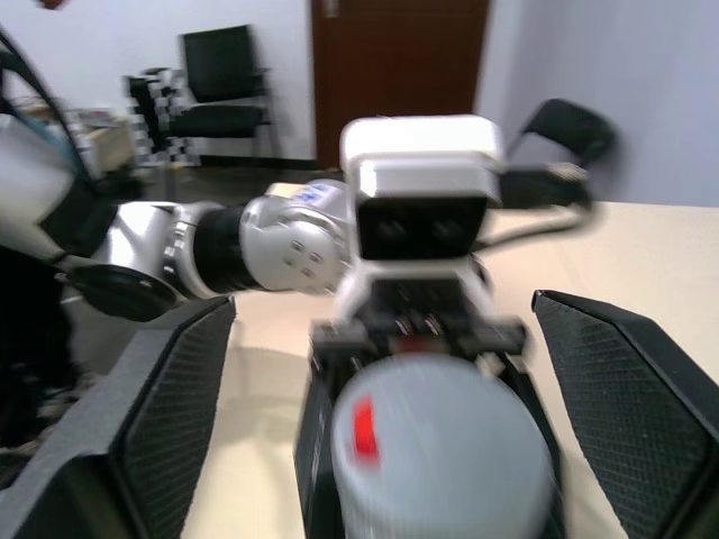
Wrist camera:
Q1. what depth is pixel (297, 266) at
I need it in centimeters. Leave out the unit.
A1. 26.2

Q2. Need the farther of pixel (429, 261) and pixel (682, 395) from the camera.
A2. pixel (429, 261)

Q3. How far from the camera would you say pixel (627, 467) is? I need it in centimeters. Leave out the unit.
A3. 7.0

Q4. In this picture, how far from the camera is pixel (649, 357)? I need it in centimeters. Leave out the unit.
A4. 6.7

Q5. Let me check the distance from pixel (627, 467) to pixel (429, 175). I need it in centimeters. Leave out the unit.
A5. 8.6

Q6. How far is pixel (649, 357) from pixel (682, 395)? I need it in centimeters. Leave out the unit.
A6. 0.8

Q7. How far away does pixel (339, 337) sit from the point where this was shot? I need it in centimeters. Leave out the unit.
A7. 14.4

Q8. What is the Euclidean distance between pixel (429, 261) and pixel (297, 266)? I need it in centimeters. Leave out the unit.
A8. 11.7

